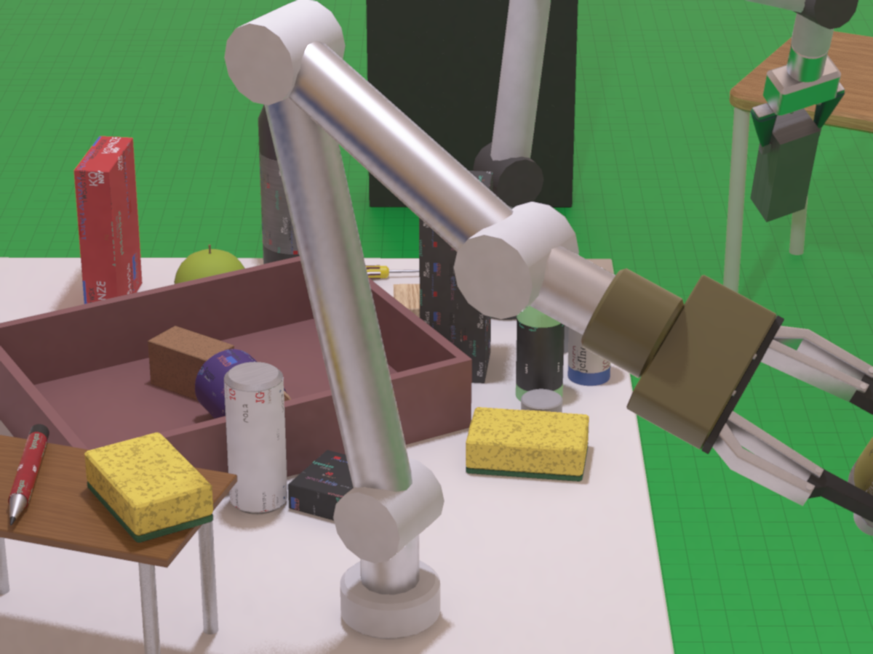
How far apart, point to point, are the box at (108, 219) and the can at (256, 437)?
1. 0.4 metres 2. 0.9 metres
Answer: 1
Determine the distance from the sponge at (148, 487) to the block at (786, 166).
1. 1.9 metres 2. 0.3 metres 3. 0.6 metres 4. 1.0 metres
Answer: 4
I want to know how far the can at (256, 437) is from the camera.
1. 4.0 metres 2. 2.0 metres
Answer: 2
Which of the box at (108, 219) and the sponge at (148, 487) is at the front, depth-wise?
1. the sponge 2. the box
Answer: 1
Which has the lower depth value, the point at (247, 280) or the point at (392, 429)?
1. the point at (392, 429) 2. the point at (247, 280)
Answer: 1
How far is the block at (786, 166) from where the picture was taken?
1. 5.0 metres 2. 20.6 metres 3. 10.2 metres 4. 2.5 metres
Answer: 4
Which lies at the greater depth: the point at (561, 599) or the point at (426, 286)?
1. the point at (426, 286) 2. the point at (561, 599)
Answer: 1
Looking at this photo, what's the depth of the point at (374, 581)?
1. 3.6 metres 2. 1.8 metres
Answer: 2
